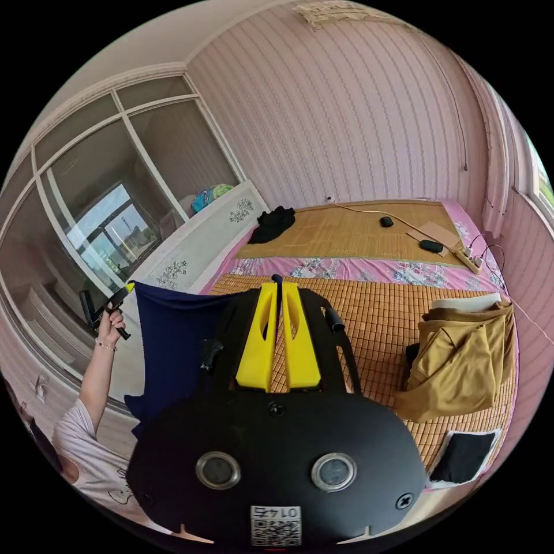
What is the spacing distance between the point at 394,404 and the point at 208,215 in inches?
66.84

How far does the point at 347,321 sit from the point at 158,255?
1.313m

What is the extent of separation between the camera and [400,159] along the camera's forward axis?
2.666 ft

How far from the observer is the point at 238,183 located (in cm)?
160.3

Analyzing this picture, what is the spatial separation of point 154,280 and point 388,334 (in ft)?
4.747

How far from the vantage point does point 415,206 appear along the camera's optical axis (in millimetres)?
911

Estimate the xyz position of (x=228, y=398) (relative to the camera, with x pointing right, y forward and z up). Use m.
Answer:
(-0.017, 0.046, -0.040)

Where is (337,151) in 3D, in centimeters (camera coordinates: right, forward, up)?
(49.5, 102.9, 108.4)

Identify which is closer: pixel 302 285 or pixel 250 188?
pixel 302 285

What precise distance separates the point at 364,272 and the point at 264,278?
601 millimetres

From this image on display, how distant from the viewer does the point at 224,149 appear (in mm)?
1341

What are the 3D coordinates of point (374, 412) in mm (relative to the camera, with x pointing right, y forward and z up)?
(33, 39, -45)

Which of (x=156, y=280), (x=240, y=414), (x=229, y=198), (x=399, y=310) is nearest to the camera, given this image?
(x=240, y=414)

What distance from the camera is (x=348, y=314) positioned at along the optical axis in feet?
2.126

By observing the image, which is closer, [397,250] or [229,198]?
[397,250]

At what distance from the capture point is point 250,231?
1.607 metres

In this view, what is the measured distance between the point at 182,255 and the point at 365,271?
129.2cm

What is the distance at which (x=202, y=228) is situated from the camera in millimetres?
1276

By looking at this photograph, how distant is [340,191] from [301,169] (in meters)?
0.418

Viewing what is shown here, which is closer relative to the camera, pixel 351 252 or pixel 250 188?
pixel 351 252

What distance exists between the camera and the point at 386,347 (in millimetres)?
487

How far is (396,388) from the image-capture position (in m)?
0.380

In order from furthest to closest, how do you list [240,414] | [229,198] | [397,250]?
[229,198] → [397,250] → [240,414]
